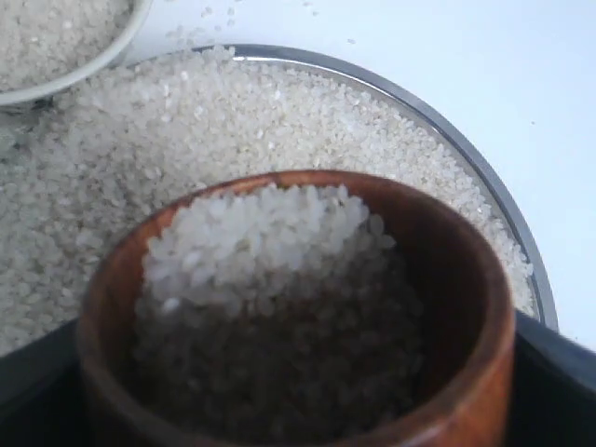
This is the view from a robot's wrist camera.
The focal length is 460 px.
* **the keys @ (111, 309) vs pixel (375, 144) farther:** not in the image
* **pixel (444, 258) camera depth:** 97 mm
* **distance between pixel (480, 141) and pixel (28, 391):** 248 mm
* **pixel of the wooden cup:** (465, 307)
